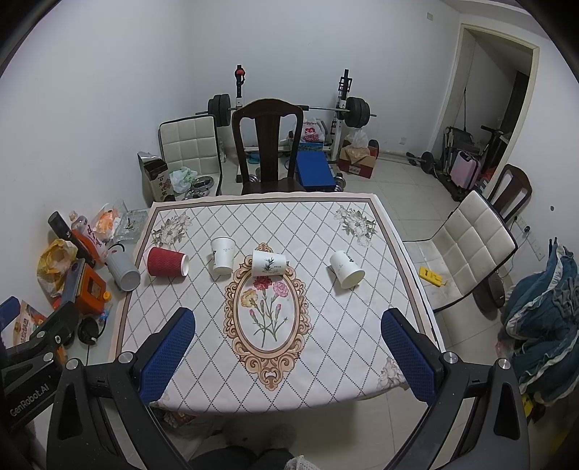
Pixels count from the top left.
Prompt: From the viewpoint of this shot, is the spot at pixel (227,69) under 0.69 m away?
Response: No.

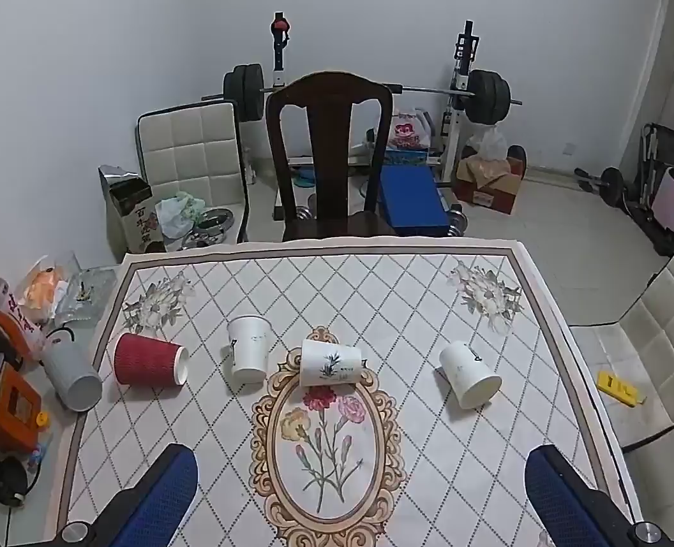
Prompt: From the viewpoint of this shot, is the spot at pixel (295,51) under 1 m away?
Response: No.

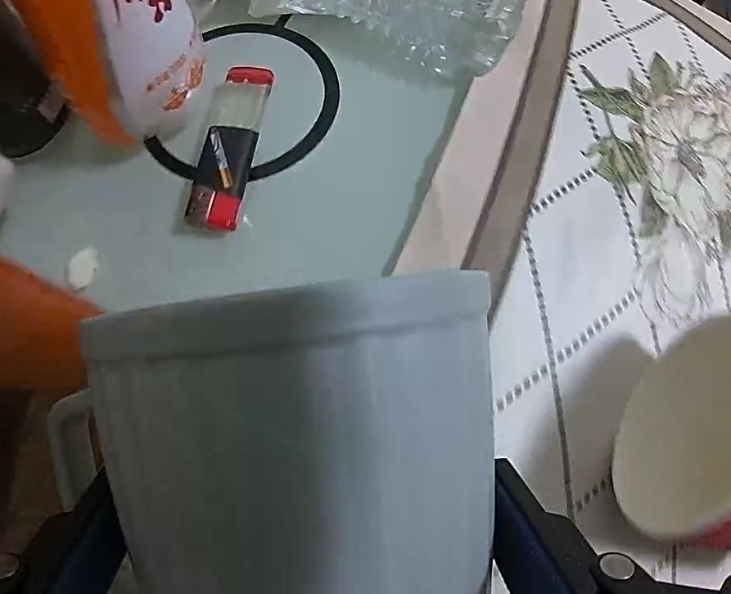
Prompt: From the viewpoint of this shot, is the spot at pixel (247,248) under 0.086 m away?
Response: No.

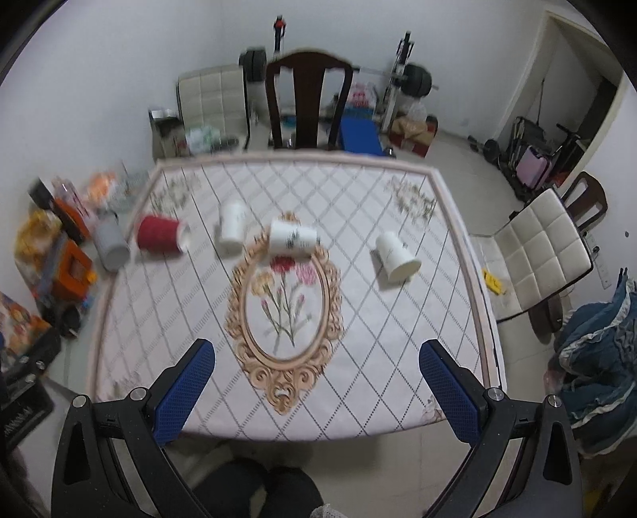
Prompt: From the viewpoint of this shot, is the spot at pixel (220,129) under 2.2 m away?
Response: Yes.

